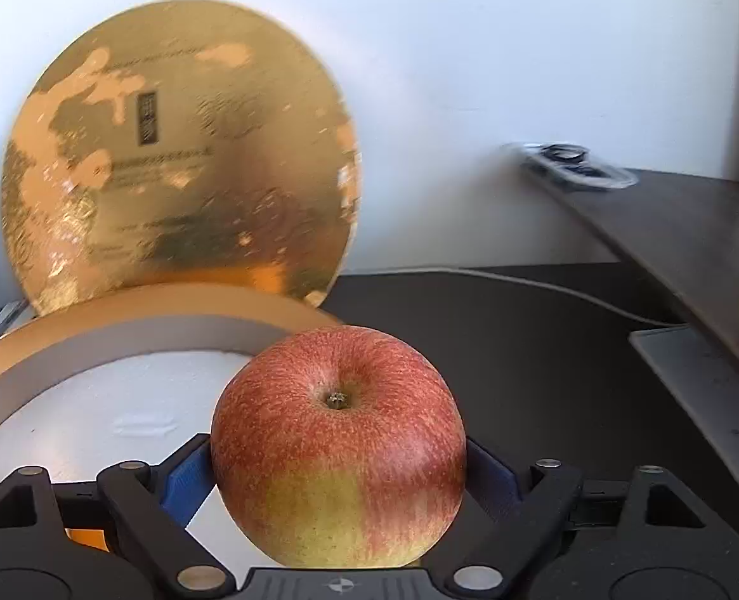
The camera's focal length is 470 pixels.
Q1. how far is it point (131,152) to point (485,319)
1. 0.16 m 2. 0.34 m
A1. 2

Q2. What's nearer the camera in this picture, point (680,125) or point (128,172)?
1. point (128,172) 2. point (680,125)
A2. 1

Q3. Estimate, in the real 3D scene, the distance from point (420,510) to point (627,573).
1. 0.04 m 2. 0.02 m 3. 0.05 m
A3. 3

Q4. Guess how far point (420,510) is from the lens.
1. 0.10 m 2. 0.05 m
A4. 1

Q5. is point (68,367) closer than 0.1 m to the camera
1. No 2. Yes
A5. 1

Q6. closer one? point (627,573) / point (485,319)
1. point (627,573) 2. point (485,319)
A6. 1

